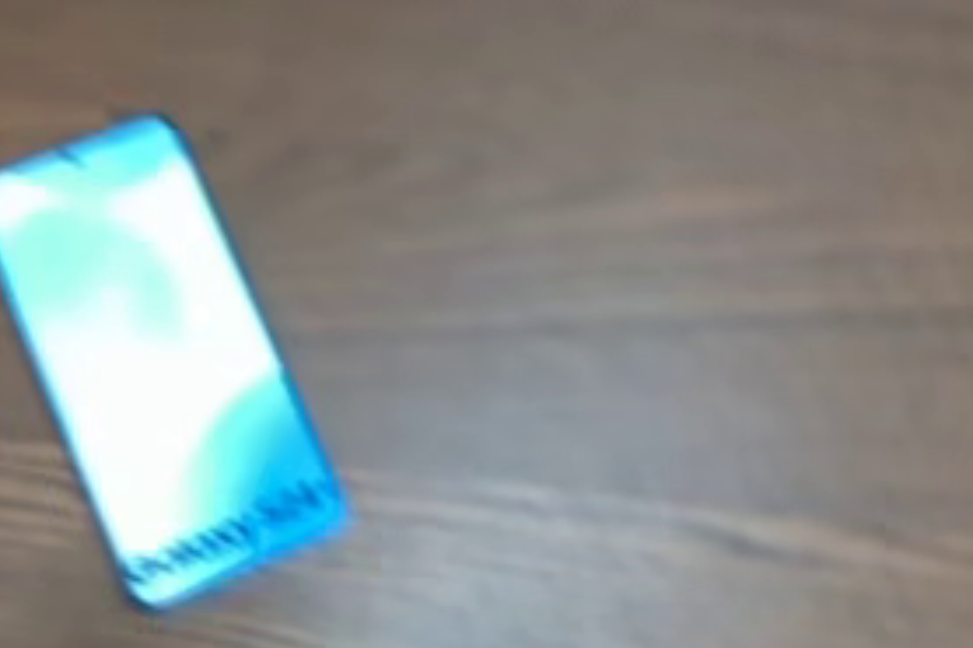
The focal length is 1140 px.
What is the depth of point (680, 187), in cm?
42.0
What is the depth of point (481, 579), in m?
0.380
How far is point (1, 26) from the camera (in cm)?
40.1
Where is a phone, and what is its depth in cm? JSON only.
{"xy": [215, 492], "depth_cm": 36.7}
